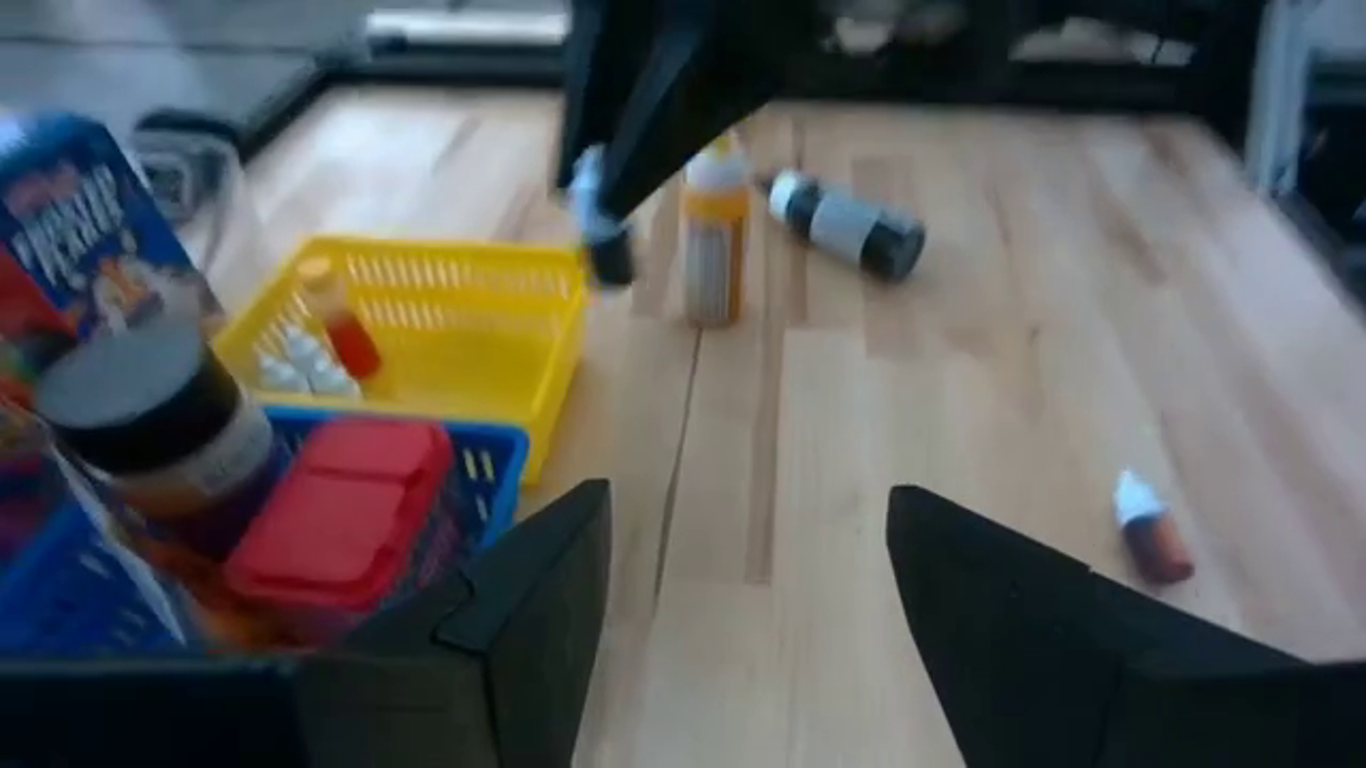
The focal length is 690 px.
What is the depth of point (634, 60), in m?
0.216
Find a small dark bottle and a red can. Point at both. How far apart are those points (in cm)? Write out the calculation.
Small dark bottle: pixel (876, 237), depth ≈ 39.0 cm
Red can: pixel (353, 534), depth ≈ 19.5 cm
Offset across the image ≈ 23.7 cm
Depth offset = 39.0 − 19.5 = 19.5 cm
Distance = √(offset across the image² + depth offset²) = √(23.7² + 19.5²) = 30.7 cm
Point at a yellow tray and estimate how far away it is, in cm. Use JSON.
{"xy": [466, 306], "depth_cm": 36.0}
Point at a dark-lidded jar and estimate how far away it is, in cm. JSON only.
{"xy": [150, 412], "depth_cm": 19.2}
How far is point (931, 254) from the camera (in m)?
0.422
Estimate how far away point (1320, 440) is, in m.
0.319
